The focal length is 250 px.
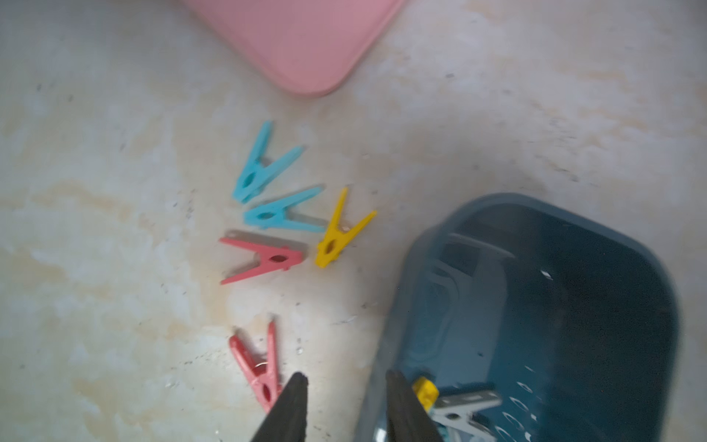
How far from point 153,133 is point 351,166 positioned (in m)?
0.14

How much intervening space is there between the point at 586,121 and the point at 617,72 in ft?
0.18

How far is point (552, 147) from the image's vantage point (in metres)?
0.21

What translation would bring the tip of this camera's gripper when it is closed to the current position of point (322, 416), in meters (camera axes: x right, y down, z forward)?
(-0.020, 0.074, 0.082)

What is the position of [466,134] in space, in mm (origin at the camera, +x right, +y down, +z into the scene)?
(94, -71, 198)

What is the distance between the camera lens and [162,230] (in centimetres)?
16.6

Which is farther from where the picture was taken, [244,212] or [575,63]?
[575,63]

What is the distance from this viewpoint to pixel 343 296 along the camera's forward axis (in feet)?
0.59

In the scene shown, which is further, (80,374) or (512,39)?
(512,39)

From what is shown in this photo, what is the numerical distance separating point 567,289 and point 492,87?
0.17 meters

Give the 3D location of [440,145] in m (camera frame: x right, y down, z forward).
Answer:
(0.072, -0.062, 0.195)

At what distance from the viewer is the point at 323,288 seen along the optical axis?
17.9 cm

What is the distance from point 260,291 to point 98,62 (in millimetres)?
178

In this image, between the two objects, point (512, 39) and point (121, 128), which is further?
point (512, 39)

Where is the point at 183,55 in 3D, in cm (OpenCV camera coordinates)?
(-11.5, -11.3, 17.1)

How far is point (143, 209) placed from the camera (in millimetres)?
165

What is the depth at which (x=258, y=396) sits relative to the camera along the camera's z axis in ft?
0.55

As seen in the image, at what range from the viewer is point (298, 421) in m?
0.07

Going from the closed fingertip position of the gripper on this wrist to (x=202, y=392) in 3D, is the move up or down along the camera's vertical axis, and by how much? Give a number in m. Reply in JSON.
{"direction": "down", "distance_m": 0.052}

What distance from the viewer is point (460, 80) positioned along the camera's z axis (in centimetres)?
19.8

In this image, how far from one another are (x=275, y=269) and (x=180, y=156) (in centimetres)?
9.7

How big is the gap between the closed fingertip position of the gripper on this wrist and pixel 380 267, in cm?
9.6

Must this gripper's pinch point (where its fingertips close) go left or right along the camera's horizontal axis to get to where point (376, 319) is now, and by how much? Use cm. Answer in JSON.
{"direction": "right", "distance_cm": 1.9}

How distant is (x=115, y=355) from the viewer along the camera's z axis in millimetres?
160

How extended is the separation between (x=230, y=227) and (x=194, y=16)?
140 millimetres
